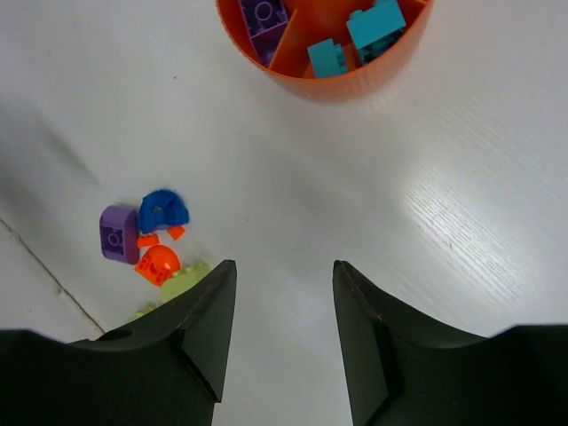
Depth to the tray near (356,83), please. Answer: 25 cm
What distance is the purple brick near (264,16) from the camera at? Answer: 26 cm
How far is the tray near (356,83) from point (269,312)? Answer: 23 cm
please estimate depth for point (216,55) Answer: 34 cm
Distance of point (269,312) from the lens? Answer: 35 cm
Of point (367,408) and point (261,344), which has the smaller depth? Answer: point (367,408)
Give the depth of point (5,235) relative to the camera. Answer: 43 cm
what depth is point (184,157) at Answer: 36 cm
